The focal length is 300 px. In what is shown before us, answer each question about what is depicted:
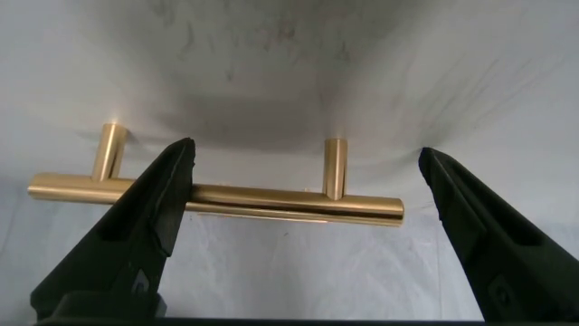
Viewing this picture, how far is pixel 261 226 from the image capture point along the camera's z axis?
0.52 metres

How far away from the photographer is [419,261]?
1.655ft

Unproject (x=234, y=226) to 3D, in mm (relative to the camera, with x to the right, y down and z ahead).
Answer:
(-92, 113, 518)

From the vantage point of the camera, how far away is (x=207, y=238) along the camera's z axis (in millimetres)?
509

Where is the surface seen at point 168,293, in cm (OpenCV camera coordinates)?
(-19.6, 21.8, 48.8)

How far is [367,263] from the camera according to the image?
1.650ft

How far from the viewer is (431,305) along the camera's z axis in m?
0.48

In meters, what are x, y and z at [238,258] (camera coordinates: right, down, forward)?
(-0.083, 0.164, 0.503)

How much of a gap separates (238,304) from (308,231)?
16.7cm

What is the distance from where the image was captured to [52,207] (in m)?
0.52

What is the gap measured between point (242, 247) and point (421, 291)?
1.006ft

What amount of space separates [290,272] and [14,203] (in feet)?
1.68

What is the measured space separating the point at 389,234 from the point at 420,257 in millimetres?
63

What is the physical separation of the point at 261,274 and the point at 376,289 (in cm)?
19.4

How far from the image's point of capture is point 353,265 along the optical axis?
502mm

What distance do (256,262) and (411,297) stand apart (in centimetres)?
26.3

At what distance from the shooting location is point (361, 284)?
49.3 cm

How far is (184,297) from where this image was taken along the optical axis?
48.7 cm
